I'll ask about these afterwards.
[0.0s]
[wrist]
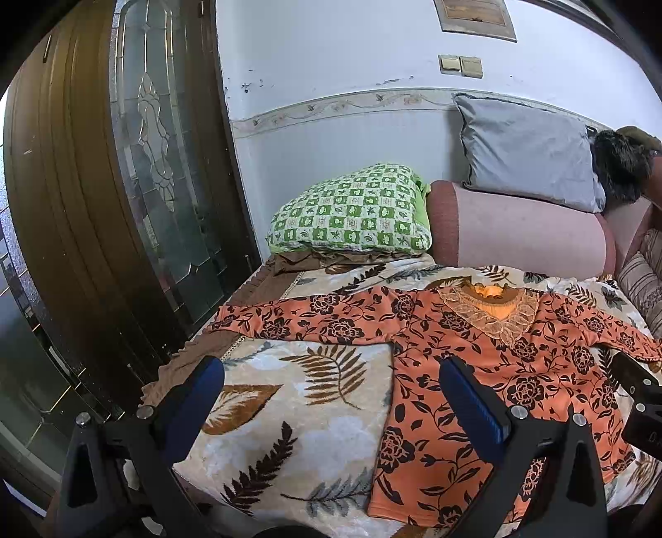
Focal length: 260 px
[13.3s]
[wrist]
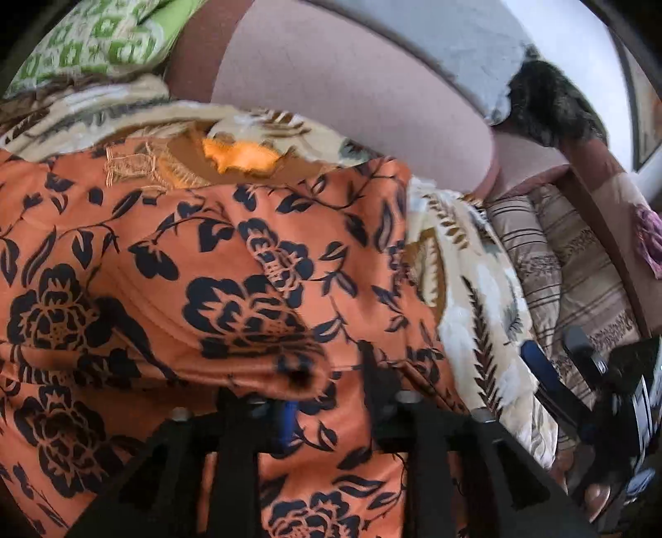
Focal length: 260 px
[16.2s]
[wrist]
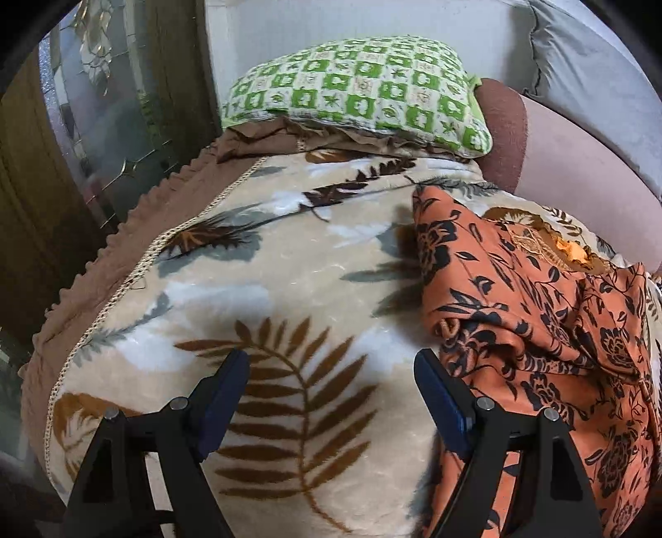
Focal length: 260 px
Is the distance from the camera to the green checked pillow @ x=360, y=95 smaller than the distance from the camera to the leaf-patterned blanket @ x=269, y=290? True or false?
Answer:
False.
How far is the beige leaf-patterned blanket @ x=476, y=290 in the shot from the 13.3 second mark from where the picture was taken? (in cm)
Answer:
34.2
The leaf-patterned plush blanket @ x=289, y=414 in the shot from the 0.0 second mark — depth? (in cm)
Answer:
36.3
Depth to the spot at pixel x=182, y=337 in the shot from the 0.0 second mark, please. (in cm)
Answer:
88.5
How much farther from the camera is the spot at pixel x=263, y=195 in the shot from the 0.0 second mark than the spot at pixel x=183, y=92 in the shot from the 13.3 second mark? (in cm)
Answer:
96.2
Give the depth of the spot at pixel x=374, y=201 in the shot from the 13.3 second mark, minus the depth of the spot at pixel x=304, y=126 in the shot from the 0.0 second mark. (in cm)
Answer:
-76.2
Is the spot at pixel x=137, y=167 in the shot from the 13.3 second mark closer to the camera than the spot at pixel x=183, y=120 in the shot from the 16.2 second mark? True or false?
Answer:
True.
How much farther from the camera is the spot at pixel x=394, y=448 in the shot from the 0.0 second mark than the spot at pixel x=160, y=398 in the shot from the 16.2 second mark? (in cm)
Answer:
13.7
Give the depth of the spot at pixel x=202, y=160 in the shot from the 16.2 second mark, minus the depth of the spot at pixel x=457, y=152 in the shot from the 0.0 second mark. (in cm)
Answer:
-42.7
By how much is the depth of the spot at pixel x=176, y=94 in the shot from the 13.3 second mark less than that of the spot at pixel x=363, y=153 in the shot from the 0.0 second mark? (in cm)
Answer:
69.3
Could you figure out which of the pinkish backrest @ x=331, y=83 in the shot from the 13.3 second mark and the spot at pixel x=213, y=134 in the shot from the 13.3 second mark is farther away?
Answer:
pinkish backrest @ x=331, y=83 in the shot from the 13.3 second mark
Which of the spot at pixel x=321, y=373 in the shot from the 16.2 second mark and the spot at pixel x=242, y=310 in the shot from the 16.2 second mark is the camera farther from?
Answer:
spot at pixel x=242, y=310 in the shot from the 16.2 second mark
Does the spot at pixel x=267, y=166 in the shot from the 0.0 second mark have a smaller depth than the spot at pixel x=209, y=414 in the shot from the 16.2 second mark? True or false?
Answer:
False.
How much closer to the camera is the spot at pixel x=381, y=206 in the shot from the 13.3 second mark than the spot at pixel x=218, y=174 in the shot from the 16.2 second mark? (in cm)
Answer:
15.5
